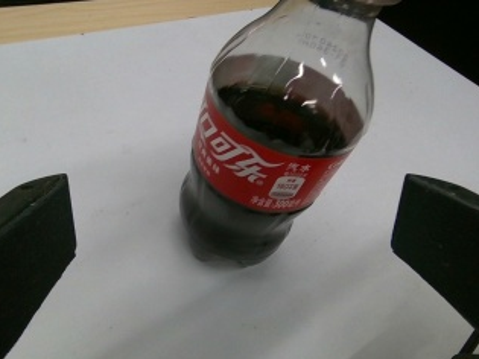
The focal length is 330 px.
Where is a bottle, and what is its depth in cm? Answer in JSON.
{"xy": [286, 110], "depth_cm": 10.6}
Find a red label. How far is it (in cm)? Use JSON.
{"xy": [272, 181], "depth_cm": 11.9}
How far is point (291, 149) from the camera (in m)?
0.109
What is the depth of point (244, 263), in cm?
17.6
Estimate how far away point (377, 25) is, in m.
0.435
